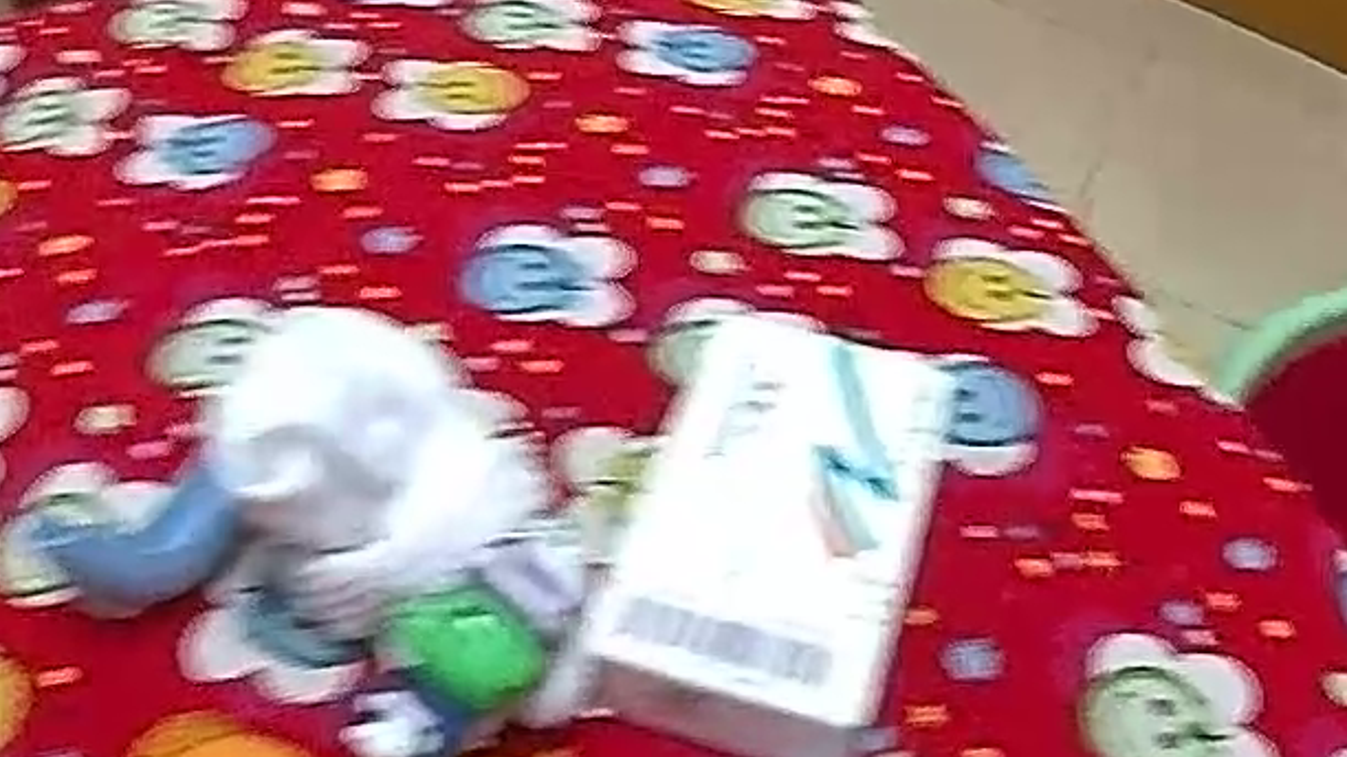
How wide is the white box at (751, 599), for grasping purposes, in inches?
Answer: 2.0 inches.
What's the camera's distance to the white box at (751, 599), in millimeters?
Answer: 230 millimeters.
